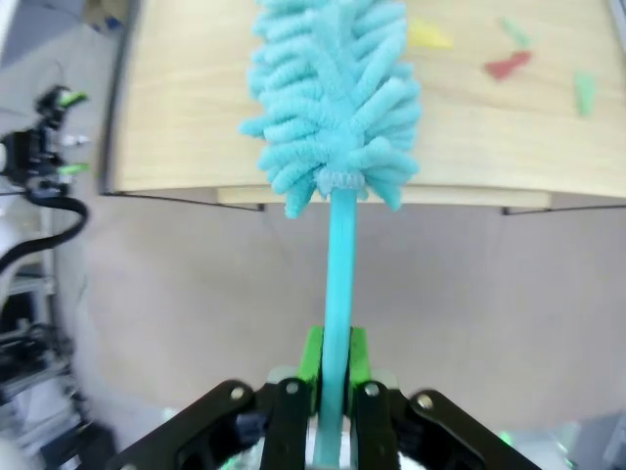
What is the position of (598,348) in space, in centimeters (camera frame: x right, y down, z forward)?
(48.8, 17.1, 43.7)

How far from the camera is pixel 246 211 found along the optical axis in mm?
597

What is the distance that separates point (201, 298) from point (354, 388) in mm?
571

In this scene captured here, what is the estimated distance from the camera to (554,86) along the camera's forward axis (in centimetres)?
17.0

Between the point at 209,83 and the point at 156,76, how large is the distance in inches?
2.12

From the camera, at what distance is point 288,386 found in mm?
103

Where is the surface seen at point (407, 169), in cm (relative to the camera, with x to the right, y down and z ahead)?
(3.6, -2.7, 12.4)

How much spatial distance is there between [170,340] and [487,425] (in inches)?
24.19

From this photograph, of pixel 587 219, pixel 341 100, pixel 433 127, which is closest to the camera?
pixel 341 100

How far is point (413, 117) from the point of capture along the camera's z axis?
0.121 metres

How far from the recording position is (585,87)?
0.162m

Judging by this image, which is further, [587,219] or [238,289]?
[238,289]

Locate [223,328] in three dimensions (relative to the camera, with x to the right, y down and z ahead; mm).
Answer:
(-151, 150, 626)

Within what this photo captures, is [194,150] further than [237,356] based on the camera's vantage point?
No

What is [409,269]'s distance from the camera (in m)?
0.528

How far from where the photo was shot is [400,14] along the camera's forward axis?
115 millimetres

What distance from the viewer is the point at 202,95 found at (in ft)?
0.763

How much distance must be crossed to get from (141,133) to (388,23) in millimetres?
209

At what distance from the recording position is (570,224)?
0.446 metres

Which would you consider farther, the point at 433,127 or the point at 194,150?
the point at 194,150

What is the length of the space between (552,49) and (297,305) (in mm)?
504

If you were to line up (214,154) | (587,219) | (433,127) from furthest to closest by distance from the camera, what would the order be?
(587,219), (214,154), (433,127)

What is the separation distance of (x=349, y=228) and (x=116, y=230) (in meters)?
0.697
